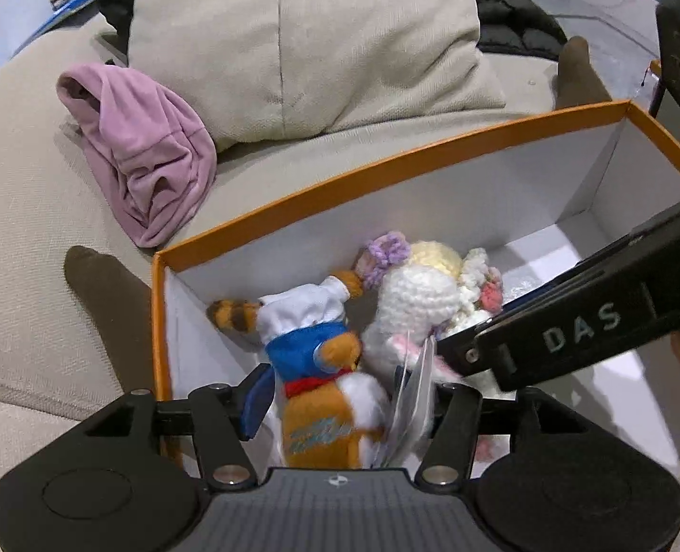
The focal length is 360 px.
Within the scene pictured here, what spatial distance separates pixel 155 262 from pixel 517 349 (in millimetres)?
149

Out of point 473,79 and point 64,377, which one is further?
point 473,79

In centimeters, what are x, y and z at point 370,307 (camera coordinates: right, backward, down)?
(2.0, -23.0, 2.0)

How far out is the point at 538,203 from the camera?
210mm

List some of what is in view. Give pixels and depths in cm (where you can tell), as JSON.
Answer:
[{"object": "sofa", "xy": [16, 254]}, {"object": "crocheted doll", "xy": [426, 292], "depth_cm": 15.5}, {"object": "orange-rimmed box", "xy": [383, 173], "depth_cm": 15.6}, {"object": "purple cloth", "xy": [145, 150], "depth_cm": 27.2}]

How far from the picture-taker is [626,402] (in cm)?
16.8

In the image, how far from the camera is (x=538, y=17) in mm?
372

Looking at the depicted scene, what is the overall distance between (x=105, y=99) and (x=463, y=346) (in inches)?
13.70

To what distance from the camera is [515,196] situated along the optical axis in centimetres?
19.5

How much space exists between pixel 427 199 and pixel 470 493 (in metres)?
0.15

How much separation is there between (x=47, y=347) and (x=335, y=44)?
0.36 m

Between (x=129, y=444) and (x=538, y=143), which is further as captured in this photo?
(x=538, y=143)

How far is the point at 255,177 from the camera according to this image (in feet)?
1.09

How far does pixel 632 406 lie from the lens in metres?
0.17

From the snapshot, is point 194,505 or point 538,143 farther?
point 538,143

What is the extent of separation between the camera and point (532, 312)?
8.3 cm

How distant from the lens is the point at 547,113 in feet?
0.49

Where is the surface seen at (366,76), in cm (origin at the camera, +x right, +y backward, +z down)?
(2.6, -30.7, -19.5)
